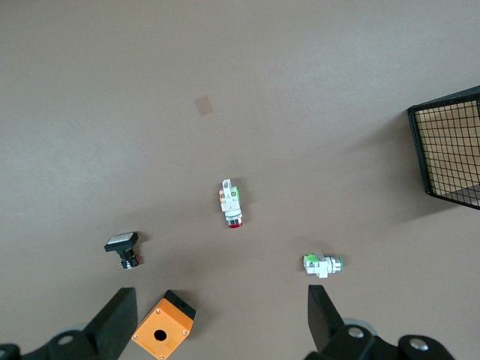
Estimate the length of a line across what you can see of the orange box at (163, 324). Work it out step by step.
Real span ~ 7.5 cm
Edge pixels: (149, 313), (183, 340)
Span in the image = sqrt((183 - 149)**2 + (340 - 313)**2) = 43 px
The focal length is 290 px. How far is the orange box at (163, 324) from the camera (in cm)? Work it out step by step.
Depth = focal length * real span / span in the image = 290 * 7.5 / 43 = 50.6 cm
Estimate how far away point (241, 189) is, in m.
0.52
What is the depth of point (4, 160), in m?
0.52
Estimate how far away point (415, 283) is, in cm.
53.7
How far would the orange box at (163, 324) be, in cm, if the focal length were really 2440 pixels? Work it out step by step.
Depth = focal length * real span / span in the image = 2440 * 7.5 / 43 = 425.6 cm
